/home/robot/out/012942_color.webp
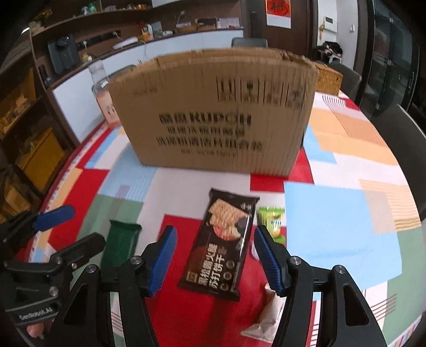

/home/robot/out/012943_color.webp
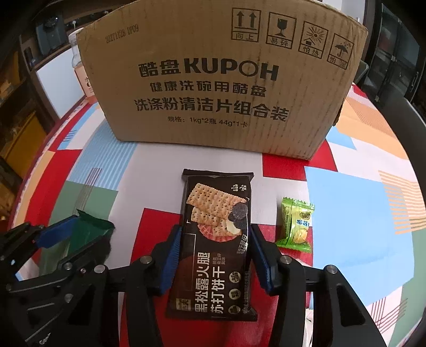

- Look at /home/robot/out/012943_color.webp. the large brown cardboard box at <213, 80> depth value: 0.101m
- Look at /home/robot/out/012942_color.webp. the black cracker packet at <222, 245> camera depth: 0.156m
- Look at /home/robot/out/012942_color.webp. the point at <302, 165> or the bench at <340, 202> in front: the bench at <340, 202>
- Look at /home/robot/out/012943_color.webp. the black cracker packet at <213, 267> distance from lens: 0.099m
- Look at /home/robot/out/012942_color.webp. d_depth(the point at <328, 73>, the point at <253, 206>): 0.180m
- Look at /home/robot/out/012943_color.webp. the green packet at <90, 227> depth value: 0.117m
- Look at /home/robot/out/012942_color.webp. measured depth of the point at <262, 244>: 0.100m
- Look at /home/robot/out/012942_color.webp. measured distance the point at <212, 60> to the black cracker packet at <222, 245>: 0.172m
